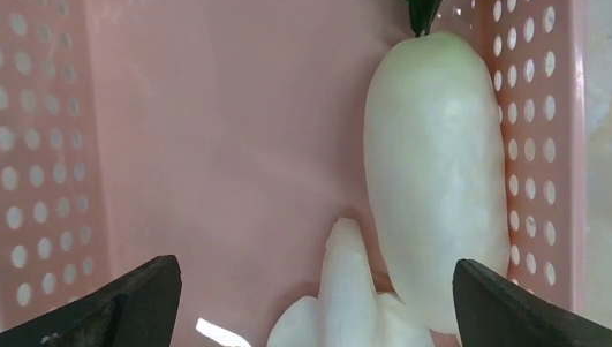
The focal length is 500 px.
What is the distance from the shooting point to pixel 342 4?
0.796ft

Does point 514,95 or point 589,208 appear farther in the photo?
point 589,208

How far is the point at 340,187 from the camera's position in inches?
9.75

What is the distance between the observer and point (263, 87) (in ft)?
0.811

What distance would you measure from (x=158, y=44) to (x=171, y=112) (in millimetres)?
33

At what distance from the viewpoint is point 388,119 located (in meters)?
0.204

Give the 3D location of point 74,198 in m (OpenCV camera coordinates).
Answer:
(-0.104, 0.012, 0.223)

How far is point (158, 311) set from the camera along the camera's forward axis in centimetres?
12.9

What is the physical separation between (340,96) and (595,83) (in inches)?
4.83

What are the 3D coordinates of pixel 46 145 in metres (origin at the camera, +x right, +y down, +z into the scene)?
(-0.106, -0.011, 0.205)

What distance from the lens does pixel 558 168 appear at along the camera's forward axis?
0.171m

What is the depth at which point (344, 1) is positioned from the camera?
0.796ft

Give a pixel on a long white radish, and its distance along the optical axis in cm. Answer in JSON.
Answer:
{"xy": [435, 161], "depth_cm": 19.3}

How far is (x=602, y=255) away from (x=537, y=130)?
0.340 feet

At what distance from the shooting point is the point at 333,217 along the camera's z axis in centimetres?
24.9

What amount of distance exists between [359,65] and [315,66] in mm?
21

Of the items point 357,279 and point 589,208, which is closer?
point 357,279

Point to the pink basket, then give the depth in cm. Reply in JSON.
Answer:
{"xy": [34, 161], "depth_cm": 19.7}
